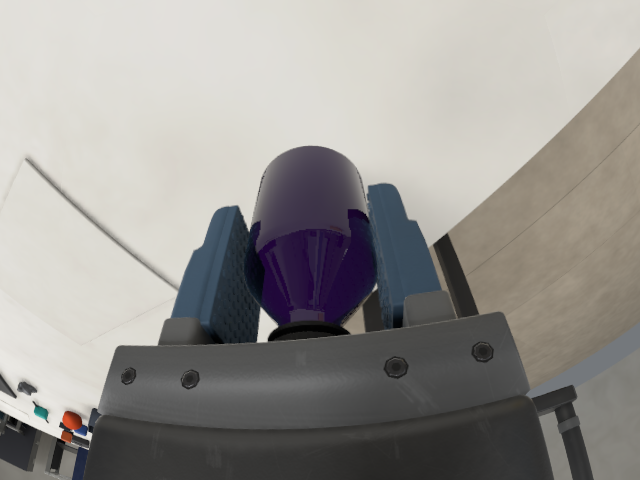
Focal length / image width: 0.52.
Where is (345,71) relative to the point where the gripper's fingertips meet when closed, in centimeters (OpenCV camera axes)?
(1.8, -9.4, 4.3)

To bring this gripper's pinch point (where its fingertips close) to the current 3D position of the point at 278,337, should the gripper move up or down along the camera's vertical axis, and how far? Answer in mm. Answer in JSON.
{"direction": "down", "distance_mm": 31}

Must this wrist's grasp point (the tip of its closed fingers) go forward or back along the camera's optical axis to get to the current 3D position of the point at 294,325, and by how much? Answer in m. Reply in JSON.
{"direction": "back", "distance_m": 0.044}

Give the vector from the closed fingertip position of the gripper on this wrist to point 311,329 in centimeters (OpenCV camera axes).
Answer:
(0.1, 2.7, -4.3)

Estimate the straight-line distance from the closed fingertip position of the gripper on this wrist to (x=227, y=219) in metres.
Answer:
0.034

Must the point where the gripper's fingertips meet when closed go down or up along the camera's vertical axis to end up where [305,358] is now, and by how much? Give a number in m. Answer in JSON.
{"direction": "down", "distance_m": 0.027}

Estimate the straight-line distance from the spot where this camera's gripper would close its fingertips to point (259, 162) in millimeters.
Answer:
104

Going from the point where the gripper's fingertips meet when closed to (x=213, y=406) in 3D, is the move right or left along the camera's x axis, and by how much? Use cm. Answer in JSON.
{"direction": "left", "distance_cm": 1.8}

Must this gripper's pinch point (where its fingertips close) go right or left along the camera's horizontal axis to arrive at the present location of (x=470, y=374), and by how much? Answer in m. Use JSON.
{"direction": "right", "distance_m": 0.032}

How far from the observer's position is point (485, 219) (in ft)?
4.191

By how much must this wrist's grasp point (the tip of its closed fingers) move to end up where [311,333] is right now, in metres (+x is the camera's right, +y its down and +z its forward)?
(0.002, 0.028, -0.046)

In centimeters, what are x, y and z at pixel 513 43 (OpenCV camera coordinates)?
(11.9, -12.1, 15.5)

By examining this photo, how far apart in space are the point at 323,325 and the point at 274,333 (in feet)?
0.047

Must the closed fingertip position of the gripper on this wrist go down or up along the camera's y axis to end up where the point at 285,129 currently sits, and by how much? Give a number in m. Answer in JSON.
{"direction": "up", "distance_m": 0.066}

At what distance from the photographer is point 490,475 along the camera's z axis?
40 mm

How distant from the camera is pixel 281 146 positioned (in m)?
0.208

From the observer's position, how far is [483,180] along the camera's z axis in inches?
8.94

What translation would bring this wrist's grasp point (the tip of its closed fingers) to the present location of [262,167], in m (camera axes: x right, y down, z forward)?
(-0.035, -0.046, 0.087)
